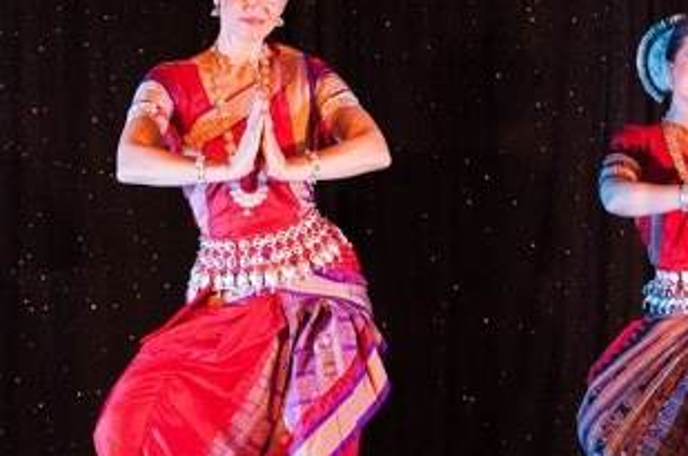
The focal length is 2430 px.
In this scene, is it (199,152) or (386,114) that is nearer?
(199,152)

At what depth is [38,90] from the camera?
6526 mm

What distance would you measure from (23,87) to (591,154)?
1.55 meters

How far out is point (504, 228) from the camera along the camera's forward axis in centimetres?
667

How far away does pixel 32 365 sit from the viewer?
650cm

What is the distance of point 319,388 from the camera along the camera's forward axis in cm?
479

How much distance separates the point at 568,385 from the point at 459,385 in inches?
11.6

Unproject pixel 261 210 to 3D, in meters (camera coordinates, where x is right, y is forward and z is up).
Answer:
(-0.16, 4.86, 0.04)

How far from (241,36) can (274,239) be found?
0.44m

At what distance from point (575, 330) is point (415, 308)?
17.2 inches

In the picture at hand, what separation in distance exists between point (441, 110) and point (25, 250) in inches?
47.2

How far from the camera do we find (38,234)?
6515 millimetres

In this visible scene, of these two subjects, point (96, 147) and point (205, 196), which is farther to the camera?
point (96, 147)

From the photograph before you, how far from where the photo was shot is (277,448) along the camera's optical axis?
481cm

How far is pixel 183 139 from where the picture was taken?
16.2 ft

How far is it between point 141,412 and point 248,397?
8.4 inches

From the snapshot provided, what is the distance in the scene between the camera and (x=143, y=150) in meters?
4.76

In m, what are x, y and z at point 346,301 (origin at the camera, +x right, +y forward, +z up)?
(0.00, 4.86, -0.15)

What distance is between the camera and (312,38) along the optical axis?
6621mm

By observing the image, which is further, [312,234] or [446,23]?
[446,23]

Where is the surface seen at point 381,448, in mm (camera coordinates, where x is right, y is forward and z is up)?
(102, 6598, -597)
